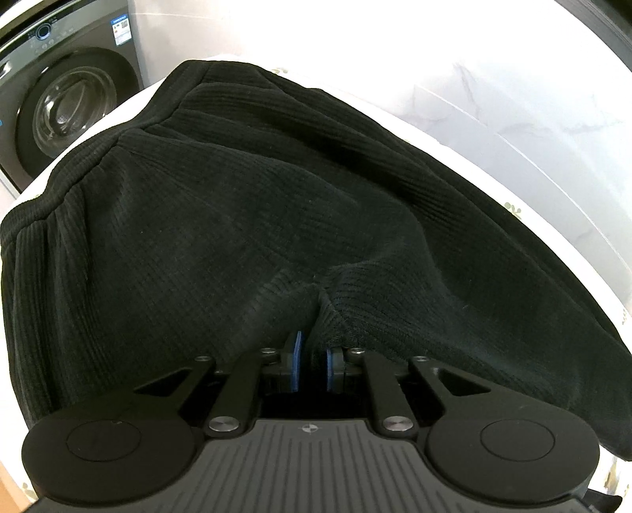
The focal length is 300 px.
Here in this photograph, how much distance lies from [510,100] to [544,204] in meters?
0.23

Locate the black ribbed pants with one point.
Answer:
[245,221]

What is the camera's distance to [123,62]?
75.1cm

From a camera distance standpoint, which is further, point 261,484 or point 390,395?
point 390,395

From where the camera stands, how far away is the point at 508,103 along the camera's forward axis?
0.42m

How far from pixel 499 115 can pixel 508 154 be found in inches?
3.26

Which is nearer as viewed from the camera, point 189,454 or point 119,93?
point 189,454

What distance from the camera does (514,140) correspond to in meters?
0.46

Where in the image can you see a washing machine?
(67,115)

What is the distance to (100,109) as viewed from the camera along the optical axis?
839 mm

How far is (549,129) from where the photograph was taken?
0.39 m

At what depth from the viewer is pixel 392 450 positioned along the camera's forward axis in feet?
0.16

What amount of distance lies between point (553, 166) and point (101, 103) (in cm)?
146.0

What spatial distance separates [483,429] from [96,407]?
0.09 meters

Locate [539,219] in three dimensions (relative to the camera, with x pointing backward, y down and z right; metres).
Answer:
(-0.325, -0.056, 0.308)

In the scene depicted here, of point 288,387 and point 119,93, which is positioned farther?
point 119,93

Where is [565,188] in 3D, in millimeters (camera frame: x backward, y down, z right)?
(-428, -143, 499)

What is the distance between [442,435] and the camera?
51mm

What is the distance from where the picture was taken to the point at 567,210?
448mm
